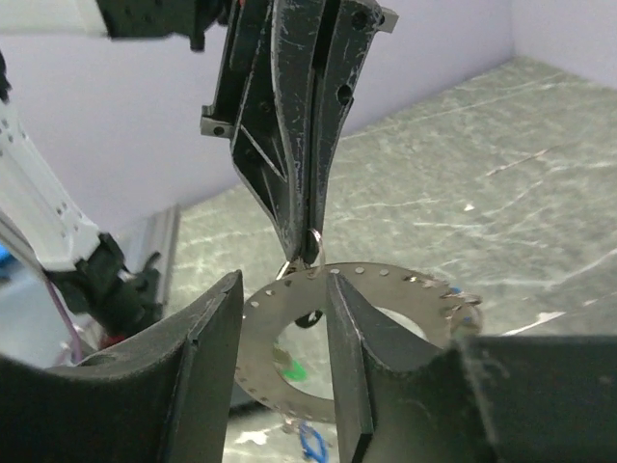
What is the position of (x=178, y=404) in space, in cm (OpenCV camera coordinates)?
(-2.3, 3.0, 7.2)

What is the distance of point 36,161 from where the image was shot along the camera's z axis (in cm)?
43.4

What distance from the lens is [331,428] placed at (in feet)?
1.243

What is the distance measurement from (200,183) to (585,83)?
0.670 m

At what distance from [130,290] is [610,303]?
561mm

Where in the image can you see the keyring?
(388, 280)

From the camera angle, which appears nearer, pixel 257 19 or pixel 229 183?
pixel 257 19

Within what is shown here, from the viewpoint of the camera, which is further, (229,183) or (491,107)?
(229,183)

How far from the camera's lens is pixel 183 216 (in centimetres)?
80.0

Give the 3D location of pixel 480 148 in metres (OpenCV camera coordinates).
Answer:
(0.247, -0.120, 0.603)

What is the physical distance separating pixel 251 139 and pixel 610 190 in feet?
1.418

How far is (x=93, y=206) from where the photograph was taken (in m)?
0.812

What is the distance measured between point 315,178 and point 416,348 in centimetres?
12.6

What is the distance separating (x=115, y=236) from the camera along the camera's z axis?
33.32 inches

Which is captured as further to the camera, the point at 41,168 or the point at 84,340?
the point at 84,340

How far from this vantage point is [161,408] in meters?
0.065

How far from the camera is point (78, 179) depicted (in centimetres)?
77.5

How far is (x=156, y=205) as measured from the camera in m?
0.836
